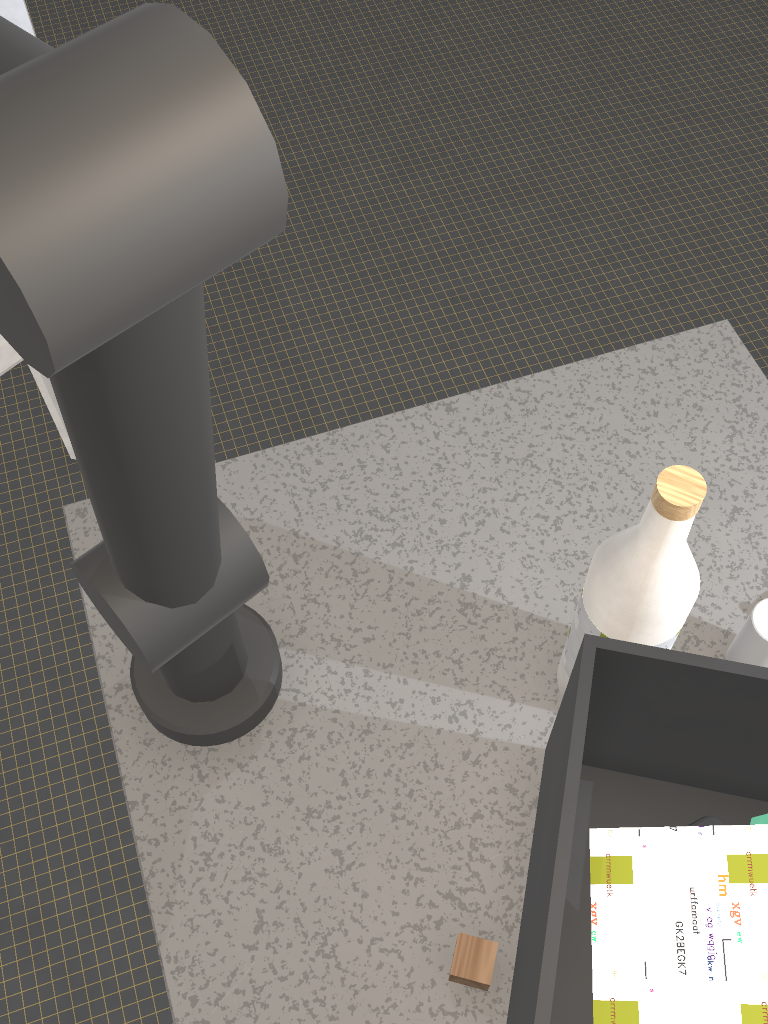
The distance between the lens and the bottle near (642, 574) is 71.1 cm.
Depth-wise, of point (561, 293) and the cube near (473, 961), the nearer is the cube near (473, 961).
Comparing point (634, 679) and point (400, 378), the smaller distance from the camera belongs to point (634, 679).
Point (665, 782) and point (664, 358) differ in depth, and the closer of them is point (665, 782).
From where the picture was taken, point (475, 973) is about 76.5 cm away.
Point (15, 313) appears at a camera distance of 36.6 cm.
